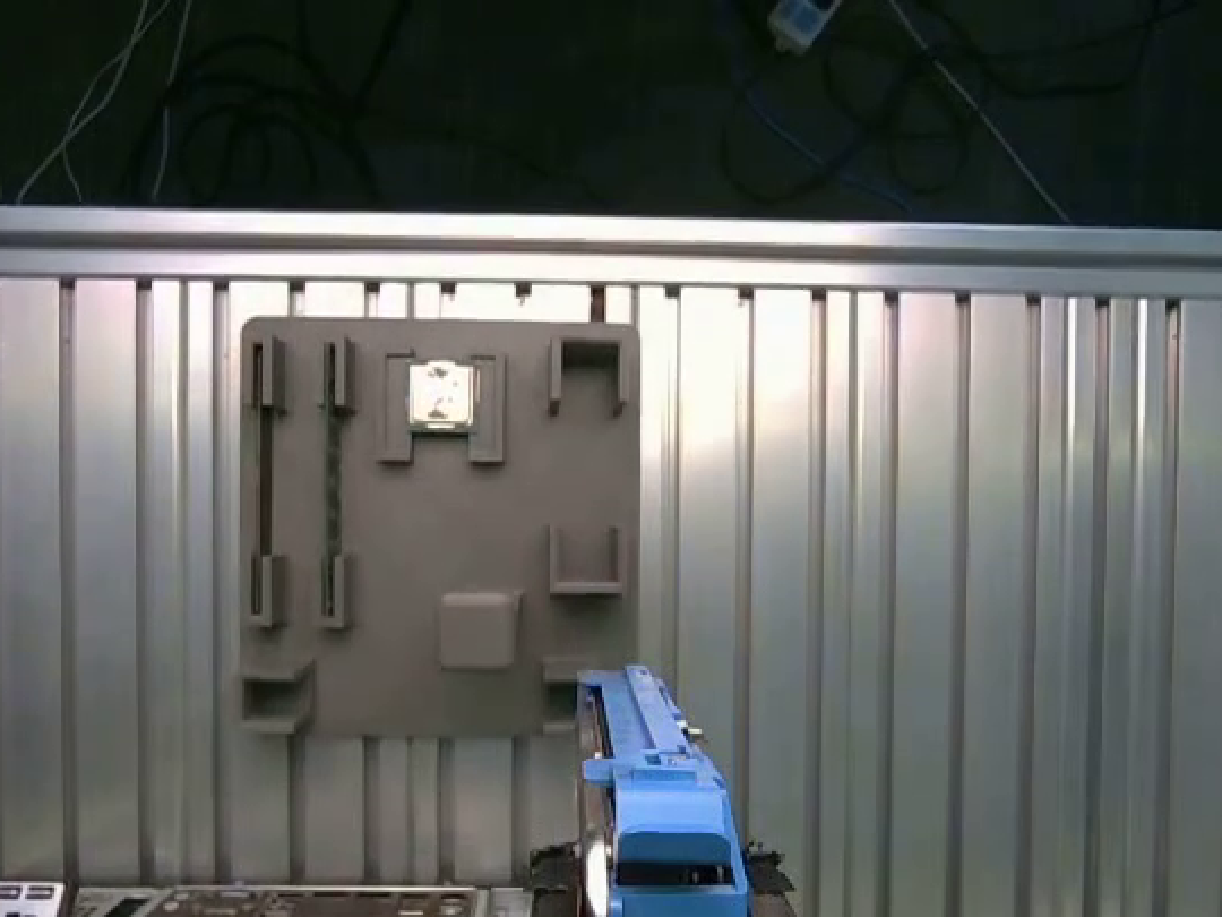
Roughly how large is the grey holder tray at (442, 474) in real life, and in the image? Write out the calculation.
Physical size ≈ 21.4 cm
Opposite edges: (440, 322), (440, 734)
Apparent size = 734 - 322 = 412 px
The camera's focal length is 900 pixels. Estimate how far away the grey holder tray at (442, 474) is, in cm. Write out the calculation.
Depth = focal length × physical size / apparent size = 900 × 21.4 / 412 = 46.7 cm
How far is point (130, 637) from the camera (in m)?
0.47
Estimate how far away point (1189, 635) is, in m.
0.49
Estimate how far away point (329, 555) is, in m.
0.44
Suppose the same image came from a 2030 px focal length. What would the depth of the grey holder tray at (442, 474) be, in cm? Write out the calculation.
Depth = focal length × physical size / apparent size = 2030 × 21.4 / 412 = 105.4 cm
